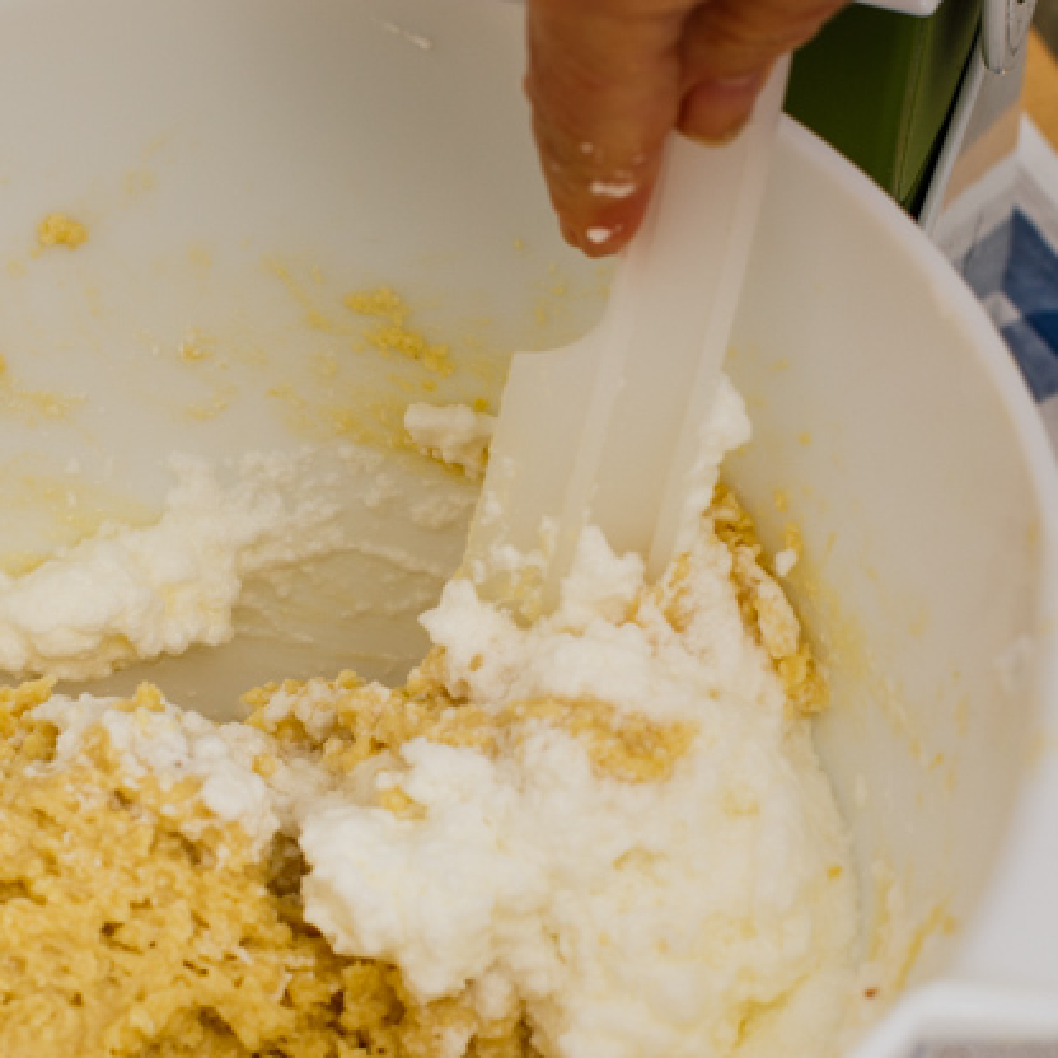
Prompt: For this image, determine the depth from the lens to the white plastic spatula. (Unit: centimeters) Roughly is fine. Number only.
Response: 43

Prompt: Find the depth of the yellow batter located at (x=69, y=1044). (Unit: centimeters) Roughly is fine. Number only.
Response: 41

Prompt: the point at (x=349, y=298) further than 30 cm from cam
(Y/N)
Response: Y.

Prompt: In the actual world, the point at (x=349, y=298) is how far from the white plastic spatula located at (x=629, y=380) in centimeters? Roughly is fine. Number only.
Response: 7

